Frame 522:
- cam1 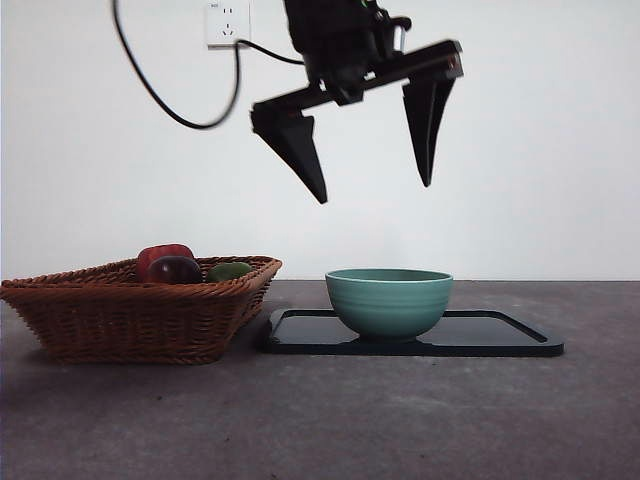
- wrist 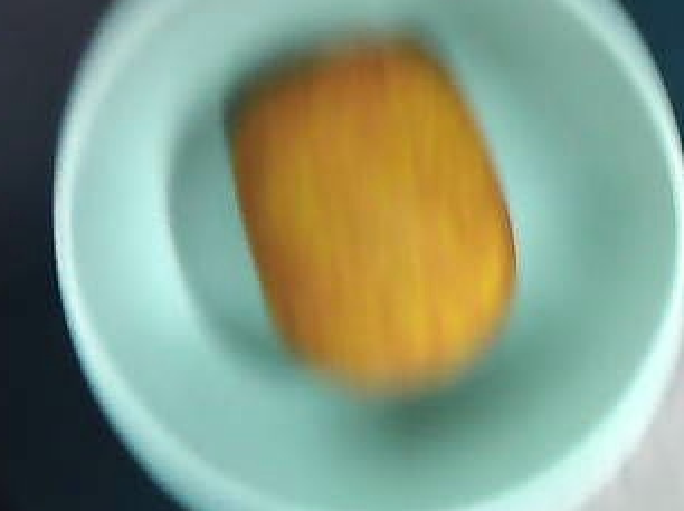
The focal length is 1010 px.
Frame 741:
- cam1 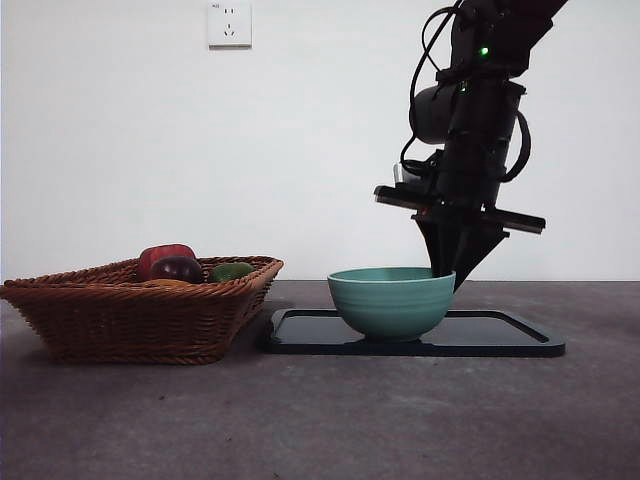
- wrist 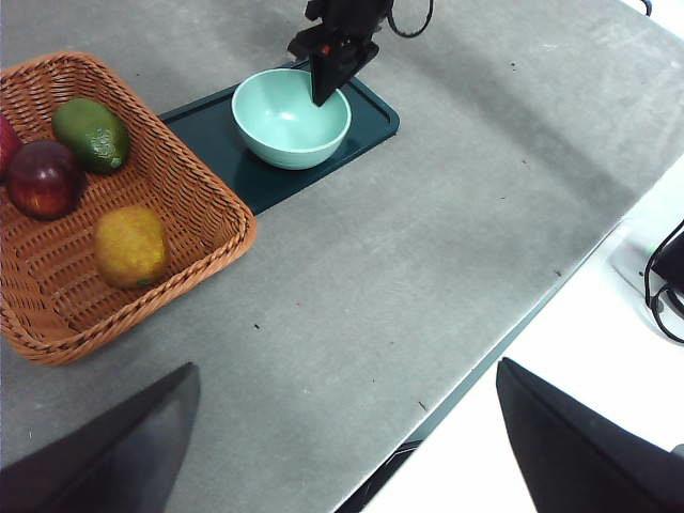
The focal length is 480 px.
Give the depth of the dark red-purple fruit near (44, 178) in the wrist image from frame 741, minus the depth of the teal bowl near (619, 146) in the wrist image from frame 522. 181 millimeters
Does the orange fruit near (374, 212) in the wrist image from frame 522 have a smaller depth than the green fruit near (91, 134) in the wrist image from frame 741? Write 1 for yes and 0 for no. 1
